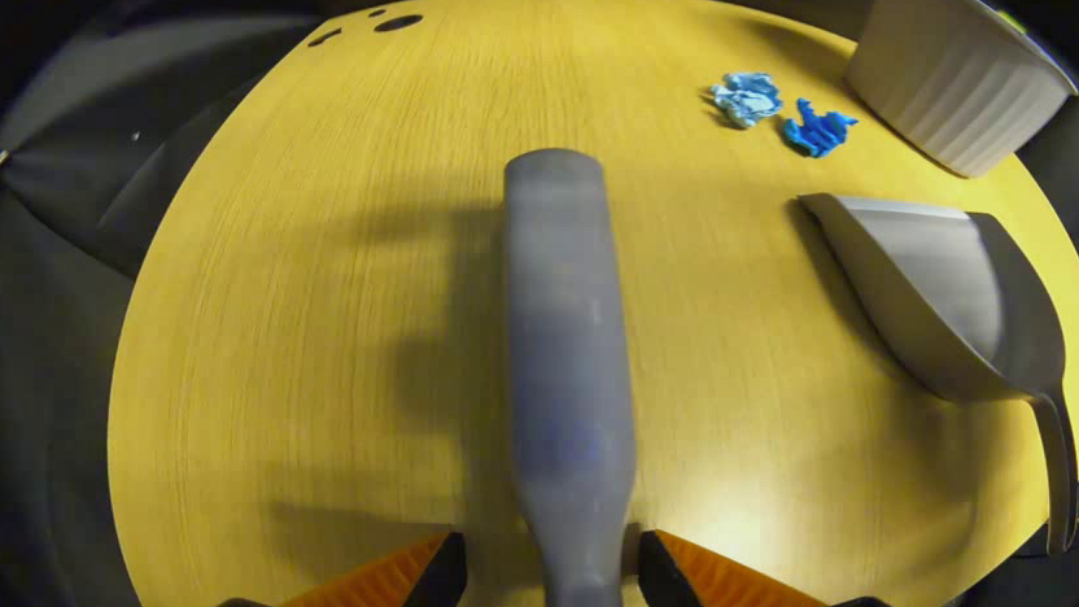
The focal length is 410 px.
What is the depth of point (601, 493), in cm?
9.8
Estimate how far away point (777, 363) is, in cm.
15.5
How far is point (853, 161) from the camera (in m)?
0.197
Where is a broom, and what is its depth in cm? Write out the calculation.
Position in the image: (566, 398)
Endpoints: (516, 482), (634, 478)
Size in pixels = sqrt((634 - 516)^2 + (482 - 478)^2) = 118 px
True size ≈ 3.1 cm
Depth = focal length * true size / size in pixels = 410 * 3.1 / 118 = 10.8 cm
